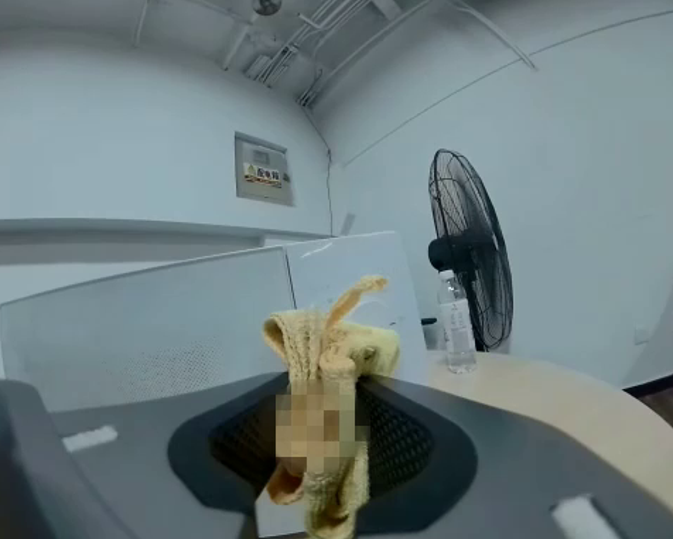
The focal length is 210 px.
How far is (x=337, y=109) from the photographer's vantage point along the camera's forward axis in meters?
1.803

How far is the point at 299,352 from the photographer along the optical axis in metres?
0.091

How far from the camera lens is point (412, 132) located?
1364 millimetres

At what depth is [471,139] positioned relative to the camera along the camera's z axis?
109.9cm

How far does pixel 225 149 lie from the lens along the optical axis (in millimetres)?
1177

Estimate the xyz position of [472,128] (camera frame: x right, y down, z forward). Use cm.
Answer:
(86.8, -89.0, 108.2)

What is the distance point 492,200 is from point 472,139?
1.360 ft

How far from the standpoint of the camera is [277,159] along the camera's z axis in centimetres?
153.5

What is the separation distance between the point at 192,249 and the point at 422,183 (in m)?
1.497

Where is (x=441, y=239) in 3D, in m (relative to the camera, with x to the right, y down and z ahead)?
(0.431, -0.121, 0.824)

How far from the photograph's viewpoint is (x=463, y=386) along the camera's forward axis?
343mm

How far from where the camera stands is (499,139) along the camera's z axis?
0.986 metres

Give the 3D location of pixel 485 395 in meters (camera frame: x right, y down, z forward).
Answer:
(0.253, 0.211, 0.290)

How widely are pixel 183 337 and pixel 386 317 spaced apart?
0.144 metres

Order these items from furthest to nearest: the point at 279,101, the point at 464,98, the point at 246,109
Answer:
the point at 279,101
the point at 246,109
the point at 464,98

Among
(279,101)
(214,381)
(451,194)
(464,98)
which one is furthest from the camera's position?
(279,101)

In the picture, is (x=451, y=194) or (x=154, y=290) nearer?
(x=154, y=290)

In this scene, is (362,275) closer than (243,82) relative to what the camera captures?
Yes

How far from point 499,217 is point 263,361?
1386mm

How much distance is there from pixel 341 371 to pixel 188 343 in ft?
0.358

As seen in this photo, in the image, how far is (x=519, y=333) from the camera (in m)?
0.968

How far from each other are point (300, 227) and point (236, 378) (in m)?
1.422

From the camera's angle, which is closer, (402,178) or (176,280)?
(176,280)
